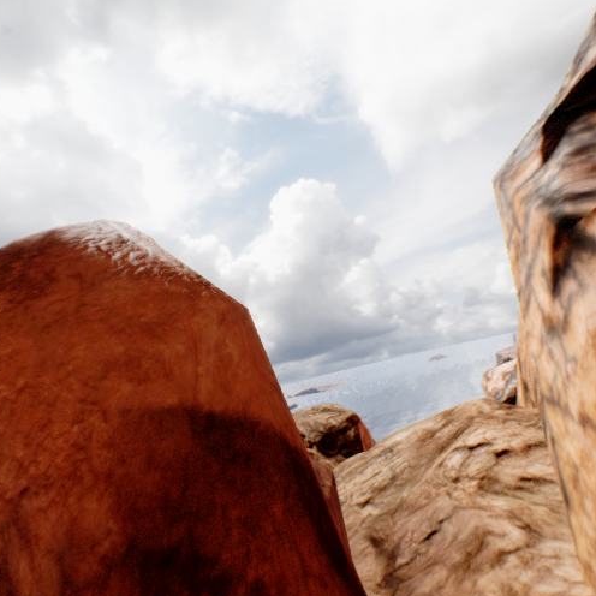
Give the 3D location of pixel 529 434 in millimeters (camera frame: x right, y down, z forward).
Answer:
(7155, 4292, 12535)

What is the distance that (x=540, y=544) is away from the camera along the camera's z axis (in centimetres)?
770

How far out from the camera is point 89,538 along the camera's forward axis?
4.06 ft

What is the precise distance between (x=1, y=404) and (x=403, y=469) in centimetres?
1535

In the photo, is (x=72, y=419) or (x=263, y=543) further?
(x=72, y=419)

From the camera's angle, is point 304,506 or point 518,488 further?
point 518,488

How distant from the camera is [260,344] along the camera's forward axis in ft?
7.04

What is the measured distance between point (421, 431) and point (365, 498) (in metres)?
3.78

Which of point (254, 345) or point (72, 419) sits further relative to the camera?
point (254, 345)

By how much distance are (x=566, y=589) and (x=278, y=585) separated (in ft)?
25.8

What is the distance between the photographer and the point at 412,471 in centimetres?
1423

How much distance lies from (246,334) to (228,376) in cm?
33

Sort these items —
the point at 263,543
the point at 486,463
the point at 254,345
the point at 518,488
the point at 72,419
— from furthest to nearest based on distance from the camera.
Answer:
the point at 486,463 > the point at 518,488 > the point at 254,345 > the point at 72,419 > the point at 263,543

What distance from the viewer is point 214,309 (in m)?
2.02

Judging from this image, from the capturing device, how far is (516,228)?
900 cm

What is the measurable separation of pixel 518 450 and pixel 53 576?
13.6m

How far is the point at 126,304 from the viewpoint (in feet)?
6.36

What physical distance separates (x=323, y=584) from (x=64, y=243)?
2295 millimetres

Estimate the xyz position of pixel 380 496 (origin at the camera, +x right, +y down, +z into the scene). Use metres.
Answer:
(2.89, 7.19, 13.99)

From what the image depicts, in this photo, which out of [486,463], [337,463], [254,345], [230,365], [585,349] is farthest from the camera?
[337,463]

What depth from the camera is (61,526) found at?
4.20 ft

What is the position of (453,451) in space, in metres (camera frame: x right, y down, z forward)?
(5.19, 5.21, 13.36)

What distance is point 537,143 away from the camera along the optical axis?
31.3ft
